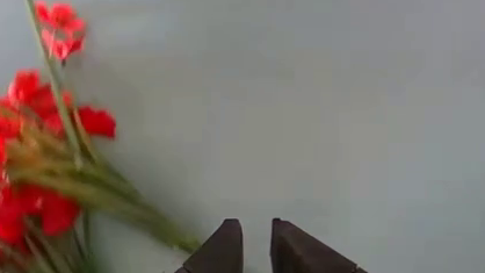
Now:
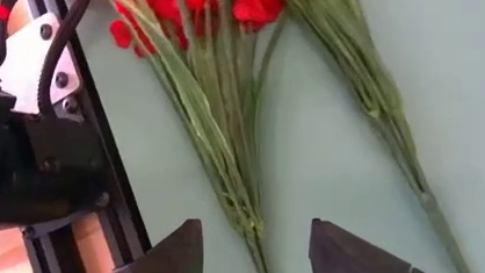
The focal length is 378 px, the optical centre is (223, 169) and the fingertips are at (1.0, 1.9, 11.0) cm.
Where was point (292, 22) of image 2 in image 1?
[92, 213]
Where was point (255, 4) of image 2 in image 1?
[58, 216]
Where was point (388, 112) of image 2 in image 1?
[183, 245]
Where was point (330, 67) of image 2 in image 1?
[134, 228]
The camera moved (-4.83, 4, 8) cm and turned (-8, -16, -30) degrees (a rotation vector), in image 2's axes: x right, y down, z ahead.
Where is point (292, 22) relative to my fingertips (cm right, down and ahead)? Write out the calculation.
Same point in image 1: (92, 213)
Lens distortion: small
Corrected for the turn = (92, 213) rotated by (8, 16, 30) degrees = (207, 120)
Disparity in y = 120 - 22 = 98 px
Pixels from centre = 120 - 169 = -49 px
Depth = (focal length * move down - pixels from centre * move ahead) / disparity = (378 * 4 - (-49) * 8) / 98 = (1512 - (-392)) / 98 = 1904 / 98 = 19.4 cm
Right of the camera = (x - centre x) * depth / focal length = (292 - 223) * 19.4 / 378 = 3.5 cm
Down from the camera = (y - centre y) * depth / focal length = (22 - 169) * 19.4 / 378 = -7.5 cm
From the fingertips = (right, down, depth) - fingertips = (3.5, -7.5, 19.4) - (1.0, 1.9, 11.0) = (2.5, -9.4, 8.4) cm
Is that point where the fingertips would close? no
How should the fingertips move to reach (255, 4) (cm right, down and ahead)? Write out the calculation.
Same point in image 1: (58, 216)
Lens distortion: small
Corrected for the turn = (58, 216) rotated by (8, 16, 30) degrees = (180, 107)
Disparity in y = 107 - 4 = 103 px
Pixels from centre = 107 - 169 = -62 px
Depth = (focal length * move down - pixels from centre * move ahead) / disparity = (378 * 4 - (-62) * 8) / 103 = (1512 - (-496)) / 103 = 2008 / 103 = 19.5 cm
Right of the camera = (x - centre x) * depth / focal length = (255 - 223) * 19.5 / 378 = 1.7 cm
Down from the camera = (y - centre y) * depth / focal length = (4 - 169) * 19.5 / 378 = -8.5 cm
From the fingertips = (right, down, depth) - fingertips = (1.7, -8.5, 19.5) - (1.0, 1.9, 11.0) = (0.7, -10.4, 8.5) cm
Is that point where the fingertips would close? no
